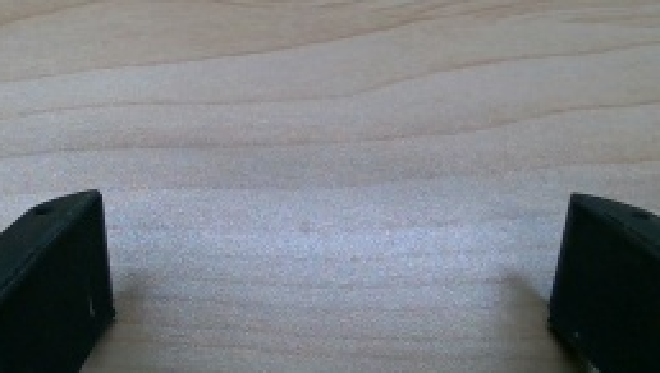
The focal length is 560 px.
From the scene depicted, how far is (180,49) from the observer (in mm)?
128

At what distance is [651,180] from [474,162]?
0.119 feet

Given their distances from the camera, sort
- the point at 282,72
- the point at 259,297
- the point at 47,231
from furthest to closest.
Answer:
the point at 282,72 > the point at 259,297 > the point at 47,231

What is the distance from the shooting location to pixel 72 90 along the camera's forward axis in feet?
0.39

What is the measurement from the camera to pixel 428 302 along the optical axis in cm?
10.4

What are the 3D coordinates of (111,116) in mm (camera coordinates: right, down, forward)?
(-48, -15, 118)

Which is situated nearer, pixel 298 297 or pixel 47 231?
pixel 47 231

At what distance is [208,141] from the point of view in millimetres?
117

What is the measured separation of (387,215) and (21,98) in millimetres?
84

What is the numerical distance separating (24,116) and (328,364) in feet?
0.27

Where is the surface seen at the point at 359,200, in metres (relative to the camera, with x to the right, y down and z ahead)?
(0.006, 0.003, 0.113)

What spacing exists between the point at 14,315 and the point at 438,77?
10.0 cm

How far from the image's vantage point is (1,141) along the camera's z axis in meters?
0.11

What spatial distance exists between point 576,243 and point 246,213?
0.191 feet

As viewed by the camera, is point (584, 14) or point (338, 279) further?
point (584, 14)

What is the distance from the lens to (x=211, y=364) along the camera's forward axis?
0.10 metres

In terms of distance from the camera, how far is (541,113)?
0.13 m

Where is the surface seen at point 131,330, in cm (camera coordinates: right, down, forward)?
(-3.6, 2.6, 9.7)

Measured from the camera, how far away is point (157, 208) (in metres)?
0.11

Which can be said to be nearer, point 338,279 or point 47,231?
point 47,231

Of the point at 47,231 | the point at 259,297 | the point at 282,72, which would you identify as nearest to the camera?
the point at 47,231

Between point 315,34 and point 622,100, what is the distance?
0.07 metres

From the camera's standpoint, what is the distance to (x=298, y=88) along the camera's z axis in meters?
0.12
